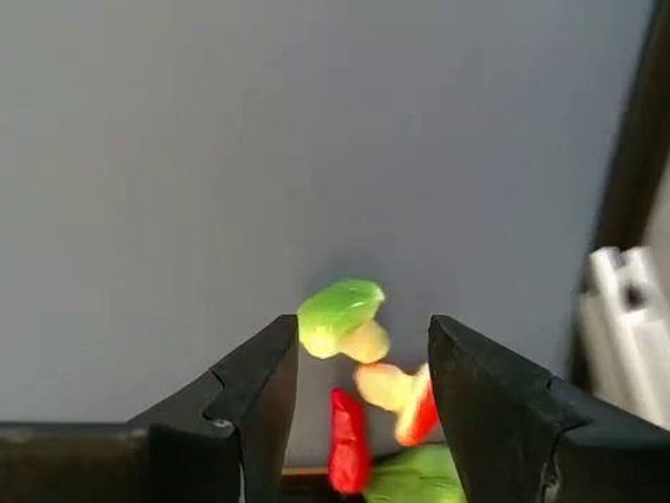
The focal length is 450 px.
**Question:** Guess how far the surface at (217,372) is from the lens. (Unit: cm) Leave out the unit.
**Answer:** 7.6

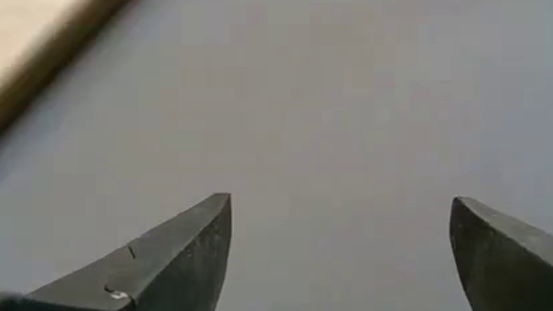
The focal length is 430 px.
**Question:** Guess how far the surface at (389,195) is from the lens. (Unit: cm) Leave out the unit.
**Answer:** 28.4

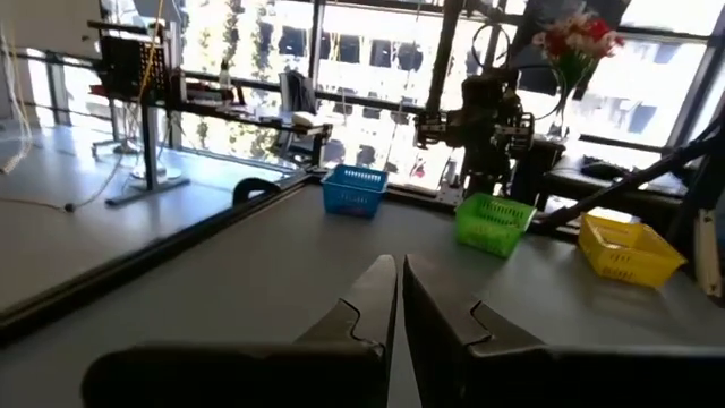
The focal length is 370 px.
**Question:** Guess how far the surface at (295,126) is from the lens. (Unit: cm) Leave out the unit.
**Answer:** 207.5

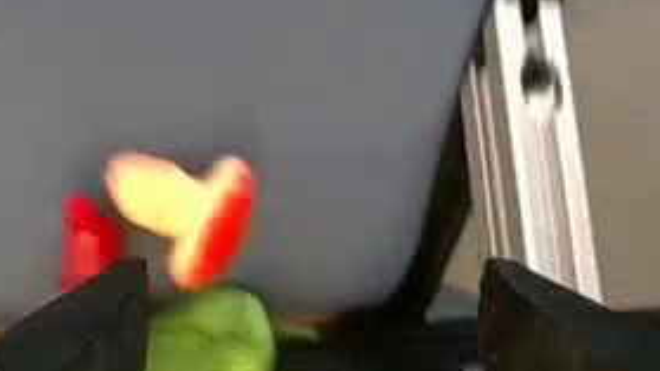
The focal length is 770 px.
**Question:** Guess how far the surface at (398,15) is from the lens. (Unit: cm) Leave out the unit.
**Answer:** 18.1

